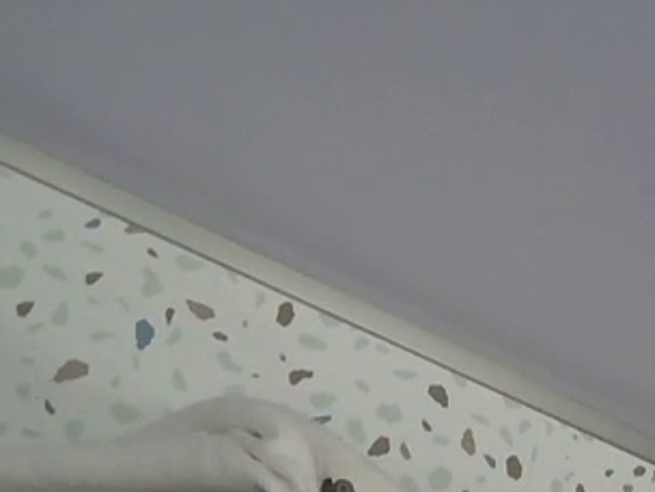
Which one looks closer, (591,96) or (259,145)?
(591,96)

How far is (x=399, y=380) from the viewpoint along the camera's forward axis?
0.603 m

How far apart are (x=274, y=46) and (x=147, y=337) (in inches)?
7.83

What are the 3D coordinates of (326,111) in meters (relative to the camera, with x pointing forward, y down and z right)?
(0.505, -0.077, 0.000)

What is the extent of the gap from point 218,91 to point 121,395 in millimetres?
193

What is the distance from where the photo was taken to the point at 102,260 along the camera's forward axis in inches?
22.01

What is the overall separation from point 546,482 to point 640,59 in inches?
12.76

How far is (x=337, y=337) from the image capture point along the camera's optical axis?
60.1 centimetres

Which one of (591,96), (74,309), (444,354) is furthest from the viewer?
(444,354)

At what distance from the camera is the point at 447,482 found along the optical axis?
574 mm

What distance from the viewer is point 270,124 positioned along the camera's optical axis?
1.719ft

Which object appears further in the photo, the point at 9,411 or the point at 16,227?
the point at 16,227

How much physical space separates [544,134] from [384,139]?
9.3 centimetres

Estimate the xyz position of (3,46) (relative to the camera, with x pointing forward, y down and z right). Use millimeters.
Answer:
(531, -119, -195)

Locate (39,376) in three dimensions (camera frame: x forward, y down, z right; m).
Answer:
(0.502, 0.078, -0.172)

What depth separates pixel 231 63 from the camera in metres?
0.497

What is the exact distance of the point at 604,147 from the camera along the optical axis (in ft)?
1.548

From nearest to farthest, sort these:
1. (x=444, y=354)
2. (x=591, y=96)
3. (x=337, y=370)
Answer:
(x=591, y=96)
(x=337, y=370)
(x=444, y=354)

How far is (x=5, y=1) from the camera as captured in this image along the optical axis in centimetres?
50.4

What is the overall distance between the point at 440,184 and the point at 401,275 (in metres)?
0.097

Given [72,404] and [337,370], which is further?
[337,370]

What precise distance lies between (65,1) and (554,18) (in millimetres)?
268

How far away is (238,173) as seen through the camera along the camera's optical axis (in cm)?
56.4
